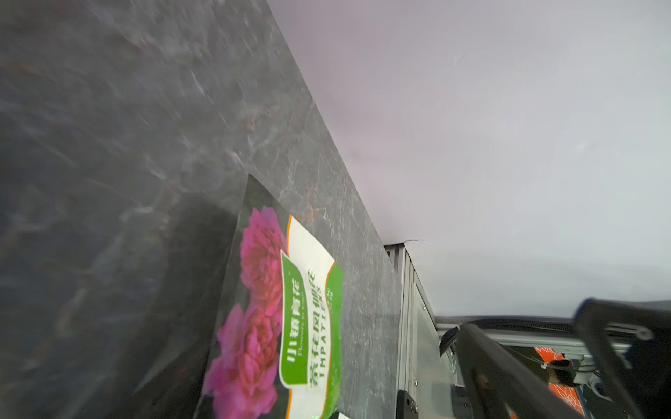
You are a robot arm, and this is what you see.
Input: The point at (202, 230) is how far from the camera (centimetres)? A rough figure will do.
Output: 12
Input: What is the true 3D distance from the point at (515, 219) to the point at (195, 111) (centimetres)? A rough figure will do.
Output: 43
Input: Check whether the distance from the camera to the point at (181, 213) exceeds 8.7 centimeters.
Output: yes
